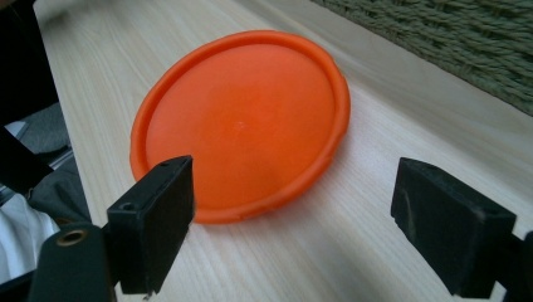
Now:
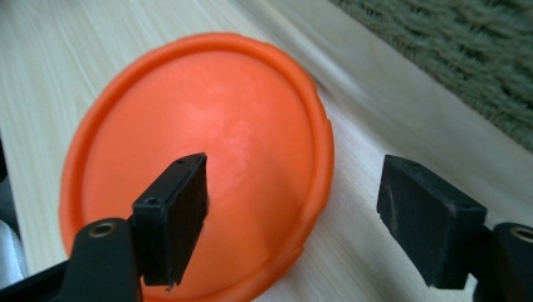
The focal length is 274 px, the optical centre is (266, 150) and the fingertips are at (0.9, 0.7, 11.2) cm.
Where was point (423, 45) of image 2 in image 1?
[408, 29]
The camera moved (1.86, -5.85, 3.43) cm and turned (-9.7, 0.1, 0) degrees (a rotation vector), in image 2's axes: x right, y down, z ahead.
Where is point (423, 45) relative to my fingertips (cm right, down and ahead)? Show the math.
Same point in image 1: (408, 29)
Lens distortion: small
With the camera's turn undone = (408, 29) rotated by (9.7, -0.1, 0) degrees = (421, -31)
Shift in y = -31 - 45 = -76 px
Pixels from centre = -31 - 150 = -181 px
Depth = (focal length * move down - pixels from centre * move ahead) / shift = (274 * (-5.85) - (-181) * 3.43) / (-76) = (-1602.9 - (-620.83)) / (-76) = -982.07 / (-76) = 12.9 cm
Right of the camera = (x - centre x) * depth / focal length = (423 - 266) * 12.9 / 274 = 7.4 cm
Down from the camera = (y - centre y) * depth / focal length = (45 - 150) * 12.9 / 274 = -4.9 cm
From the fingertips = (right, down, depth) - fingertips = (7.4, -4.9, 12.9) - (0.9, 0.7, 11.2) = (6.5, -5.6, 1.7) cm
Between the fingers? no
